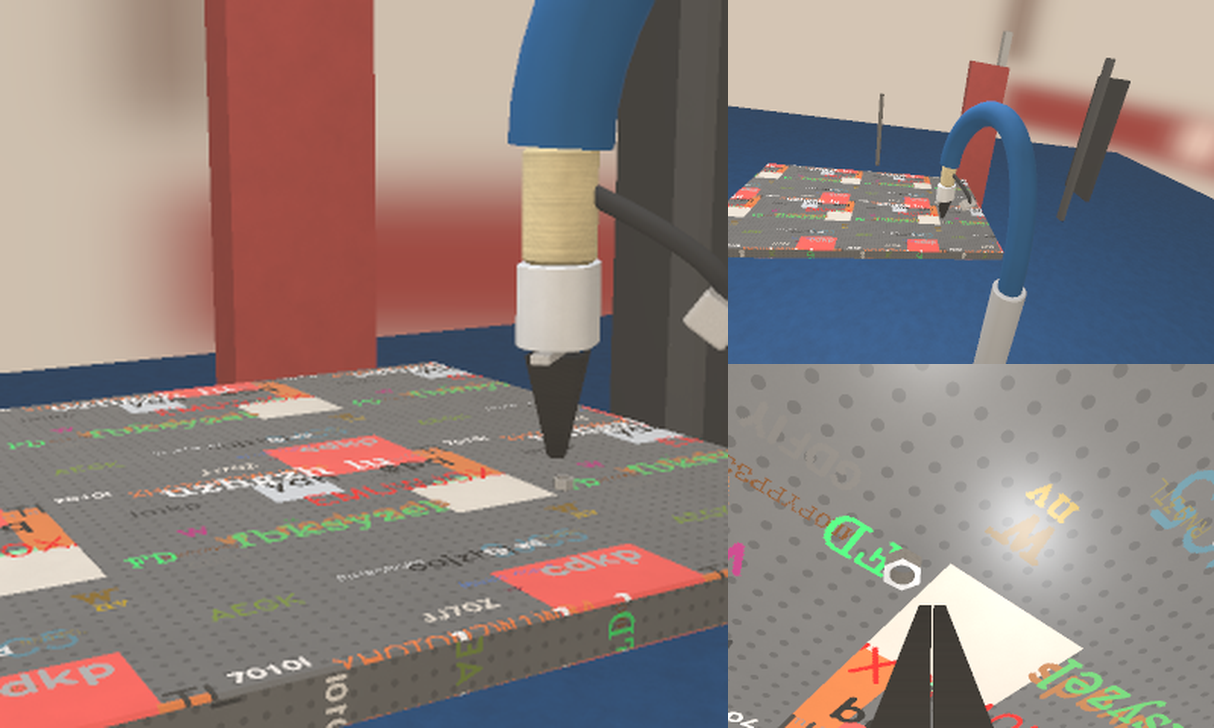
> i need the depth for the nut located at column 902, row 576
It's about 13.8 cm away.
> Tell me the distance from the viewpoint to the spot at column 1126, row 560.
14.5 cm or so.
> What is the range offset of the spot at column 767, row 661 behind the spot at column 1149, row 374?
5.8 cm farther.
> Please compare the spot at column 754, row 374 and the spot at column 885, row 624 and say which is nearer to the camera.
Pretty sure it's the spot at column 754, row 374.
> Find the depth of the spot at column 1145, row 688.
The depth is 19.5 cm.
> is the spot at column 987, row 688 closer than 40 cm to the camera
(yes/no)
yes
